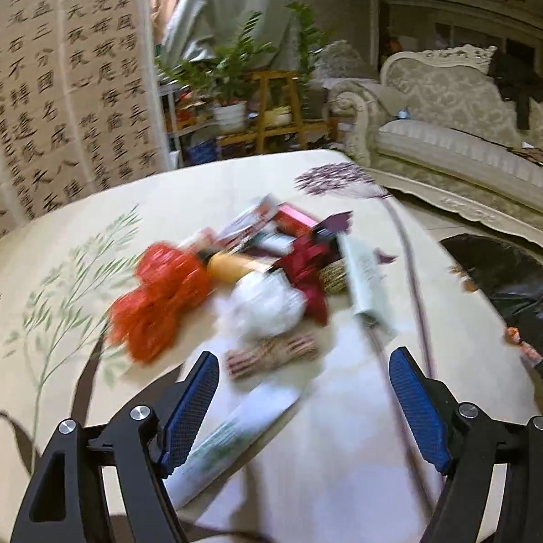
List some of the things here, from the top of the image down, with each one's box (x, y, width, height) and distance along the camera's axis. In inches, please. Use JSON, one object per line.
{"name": "green potted plant", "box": [157, 11, 119, 123], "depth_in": 37.5}
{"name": "dark red cloth", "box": [276, 236, 56, 90], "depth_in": 7.4}
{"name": "red plastic bag", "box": [109, 242, 102, 120], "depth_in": 6.6}
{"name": "orange tube", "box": [198, 251, 73, 34], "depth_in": 7.7}
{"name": "white plastic bag", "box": [230, 270, 76, 69], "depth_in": 5.7}
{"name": "striped fabric bow", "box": [226, 334, 92, 45], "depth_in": 6.0}
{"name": "white green tube", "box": [164, 381, 137, 129], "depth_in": 5.4}

